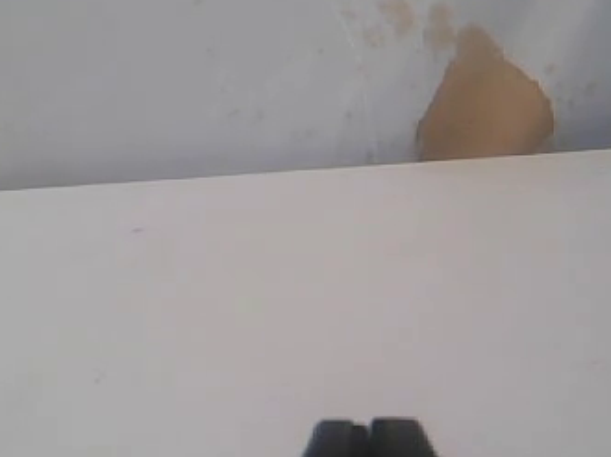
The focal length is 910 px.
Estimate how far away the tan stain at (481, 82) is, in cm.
72.8
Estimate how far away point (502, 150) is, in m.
0.715
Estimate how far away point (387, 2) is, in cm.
65.6
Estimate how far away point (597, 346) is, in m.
0.471
